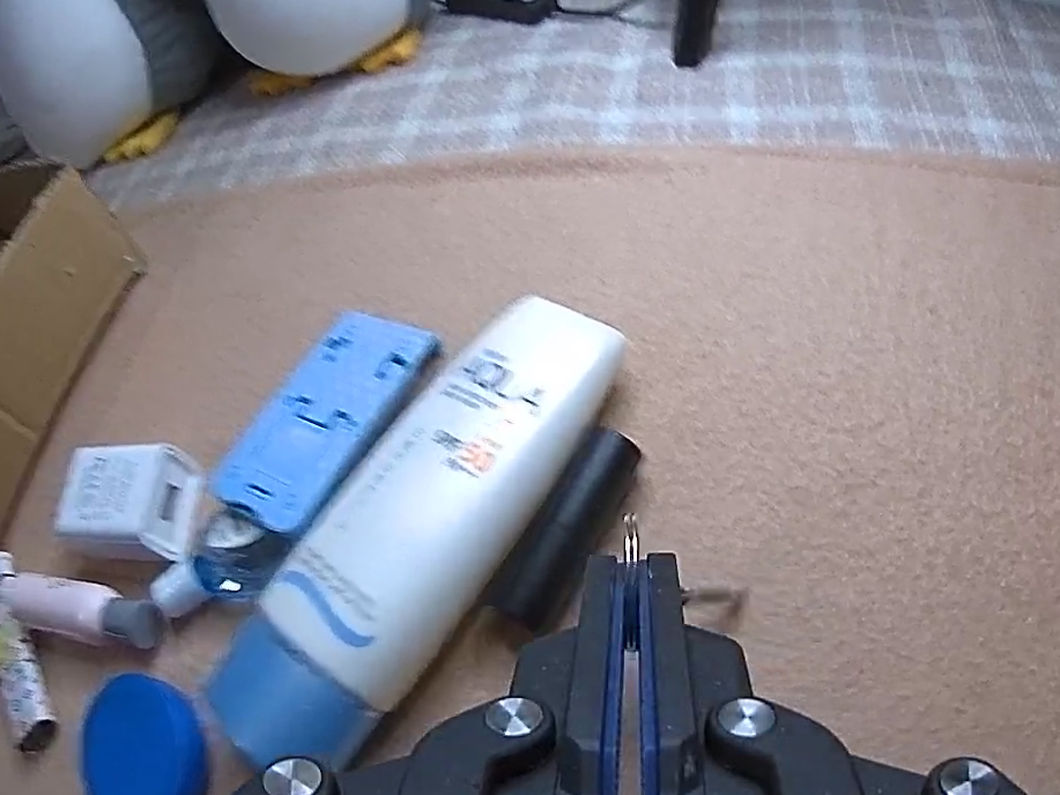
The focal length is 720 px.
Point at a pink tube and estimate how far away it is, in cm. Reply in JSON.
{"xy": [71, 606], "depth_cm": 16.8}
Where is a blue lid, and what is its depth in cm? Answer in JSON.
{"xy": [145, 755], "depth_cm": 14.6}
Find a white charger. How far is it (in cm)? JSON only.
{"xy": [123, 502], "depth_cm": 18.0}
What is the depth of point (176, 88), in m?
0.333
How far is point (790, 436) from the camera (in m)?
0.185
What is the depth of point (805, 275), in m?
0.212
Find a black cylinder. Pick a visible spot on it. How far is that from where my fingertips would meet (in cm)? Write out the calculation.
Where the fingertips would meet: at (637, 588), depth ≈ 12.9 cm
Black cylinder: at (568, 525), depth ≈ 16.7 cm
Forward = object depth - fingertip depth = 16.7 - 12.9 = 3.8 cm
Right of the fingertips ≈ -1.6 cm
Down from the fingertips ≈ -0.5 cm
Total distance = √(forward² + right² + down²) = √(3.8² + (-1.6)² + (-0.5)²) = 4.2 cm
